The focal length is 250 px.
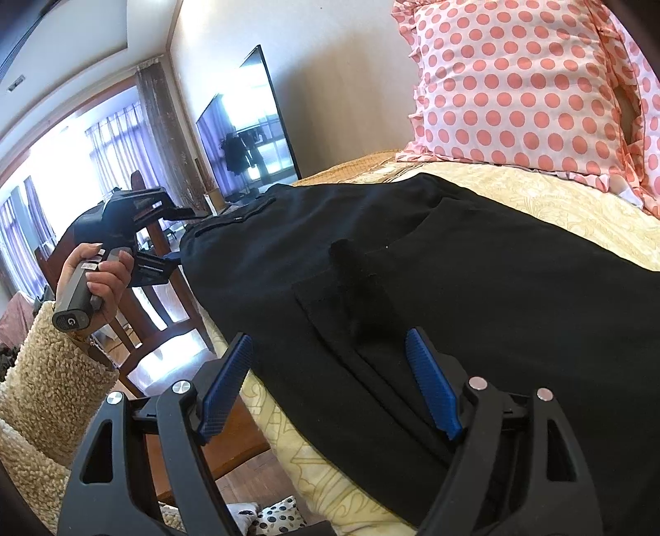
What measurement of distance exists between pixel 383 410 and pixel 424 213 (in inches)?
7.14

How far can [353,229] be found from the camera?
0.760ft

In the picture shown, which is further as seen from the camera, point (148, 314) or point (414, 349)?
point (148, 314)

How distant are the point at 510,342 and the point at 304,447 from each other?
0.12 metres

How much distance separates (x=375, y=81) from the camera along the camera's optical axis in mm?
583

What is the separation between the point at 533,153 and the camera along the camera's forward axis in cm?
27.8

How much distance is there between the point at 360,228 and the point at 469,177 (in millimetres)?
222

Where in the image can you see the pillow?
(515,90)

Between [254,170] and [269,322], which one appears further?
[254,170]

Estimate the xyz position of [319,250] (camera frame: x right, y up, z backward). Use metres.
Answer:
(-0.010, 0.017, -0.222)

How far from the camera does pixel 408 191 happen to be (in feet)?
0.85

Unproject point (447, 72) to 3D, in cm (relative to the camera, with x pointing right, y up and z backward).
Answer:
(22.6, 37.8, -34.0)

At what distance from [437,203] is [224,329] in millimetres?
220

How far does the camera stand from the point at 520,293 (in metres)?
0.12

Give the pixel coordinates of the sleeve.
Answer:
(54, 371)

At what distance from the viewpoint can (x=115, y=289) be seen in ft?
0.63

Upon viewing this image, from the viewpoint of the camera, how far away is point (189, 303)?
21.17 inches

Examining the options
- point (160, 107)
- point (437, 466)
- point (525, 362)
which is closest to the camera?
point (437, 466)

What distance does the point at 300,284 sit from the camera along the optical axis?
0.592ft
